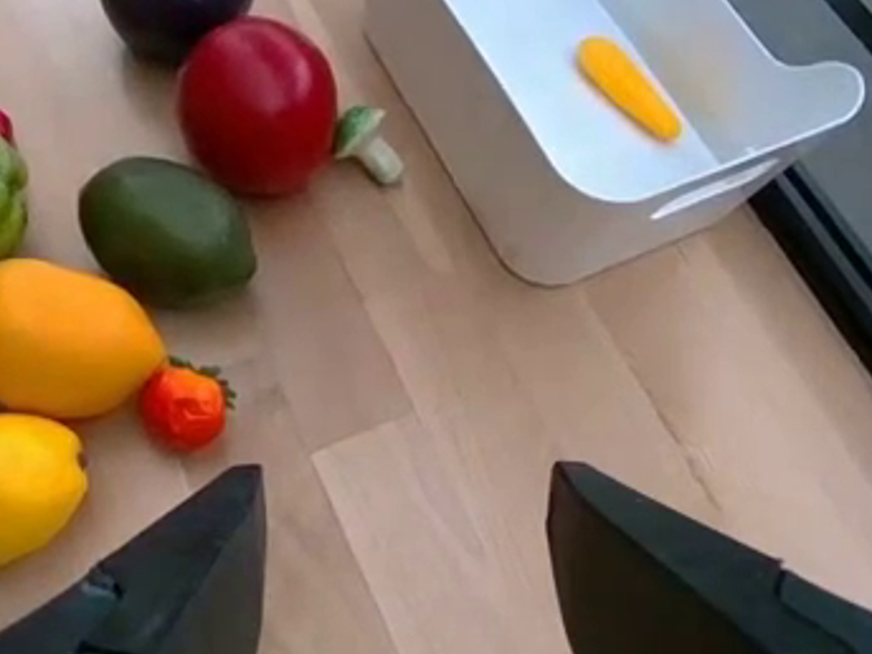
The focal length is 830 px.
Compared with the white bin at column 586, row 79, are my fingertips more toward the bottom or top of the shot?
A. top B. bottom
B. bottom
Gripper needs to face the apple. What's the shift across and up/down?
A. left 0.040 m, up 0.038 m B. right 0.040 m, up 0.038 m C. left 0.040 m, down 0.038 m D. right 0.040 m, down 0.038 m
A. left 0.040 m, up 0.038 m
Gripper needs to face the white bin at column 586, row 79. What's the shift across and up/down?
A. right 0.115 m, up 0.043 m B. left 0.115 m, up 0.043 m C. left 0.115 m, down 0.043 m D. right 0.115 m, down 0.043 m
A. right 0.115 m, up 0.043 m
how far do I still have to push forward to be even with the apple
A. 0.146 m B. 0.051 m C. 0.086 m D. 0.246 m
D. 0.246 m
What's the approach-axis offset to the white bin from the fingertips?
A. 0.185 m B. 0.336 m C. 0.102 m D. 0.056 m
B. 0.336 m
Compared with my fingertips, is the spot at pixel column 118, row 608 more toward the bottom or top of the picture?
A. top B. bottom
B. bottom
